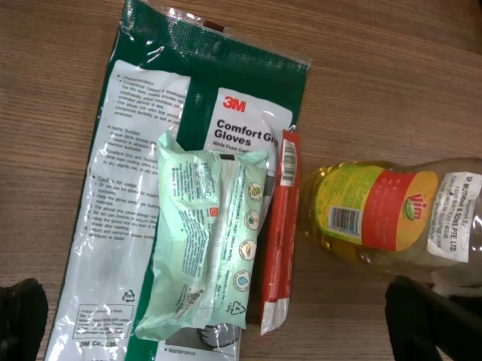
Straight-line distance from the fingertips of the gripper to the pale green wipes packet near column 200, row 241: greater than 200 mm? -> no
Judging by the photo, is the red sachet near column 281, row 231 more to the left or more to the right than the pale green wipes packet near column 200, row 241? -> right
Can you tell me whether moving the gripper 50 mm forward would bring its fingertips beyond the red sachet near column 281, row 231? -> no
